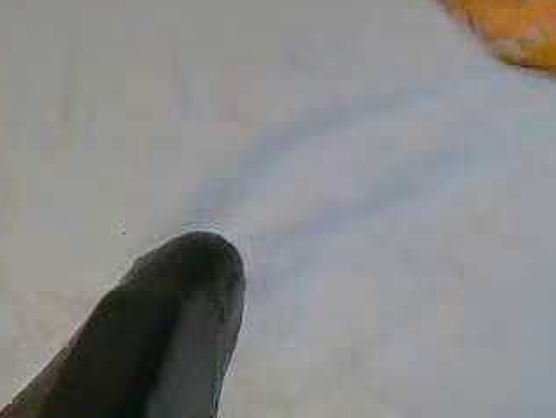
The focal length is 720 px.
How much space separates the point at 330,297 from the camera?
1.182 ft

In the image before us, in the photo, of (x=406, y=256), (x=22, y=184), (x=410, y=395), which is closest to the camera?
(x=410, y=395)

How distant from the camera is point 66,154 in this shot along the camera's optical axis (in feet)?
1.724

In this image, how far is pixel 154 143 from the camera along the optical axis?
0.520 m

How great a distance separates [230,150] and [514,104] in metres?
0.202

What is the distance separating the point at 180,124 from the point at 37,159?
0.102m

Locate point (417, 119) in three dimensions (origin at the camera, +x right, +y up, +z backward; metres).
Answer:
(0.099, 0.063, -0.497)

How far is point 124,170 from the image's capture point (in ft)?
1.614

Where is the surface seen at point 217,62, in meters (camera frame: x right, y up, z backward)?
(-0.051, 0.129, -0.641)

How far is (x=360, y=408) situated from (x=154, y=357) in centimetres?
25.8

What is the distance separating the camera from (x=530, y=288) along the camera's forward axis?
34.6 cm

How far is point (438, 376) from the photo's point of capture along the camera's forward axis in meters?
0.318

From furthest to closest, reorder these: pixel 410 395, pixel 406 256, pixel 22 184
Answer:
pixel 22 184 → pixel 406 256 → pixel 410 395

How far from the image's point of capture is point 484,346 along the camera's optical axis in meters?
0.326

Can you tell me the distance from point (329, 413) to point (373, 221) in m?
0.127

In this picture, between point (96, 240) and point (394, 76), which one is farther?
point (394, 76)

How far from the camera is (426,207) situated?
40.8cm

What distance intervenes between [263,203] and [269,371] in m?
0.128

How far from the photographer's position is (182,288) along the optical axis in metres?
0.083

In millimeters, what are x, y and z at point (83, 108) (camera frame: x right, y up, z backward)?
(-152, 80, -593)

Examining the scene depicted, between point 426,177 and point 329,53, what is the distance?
230 mm

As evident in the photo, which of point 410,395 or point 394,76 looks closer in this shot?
point 410,395

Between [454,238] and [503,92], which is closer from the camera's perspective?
[454,238]
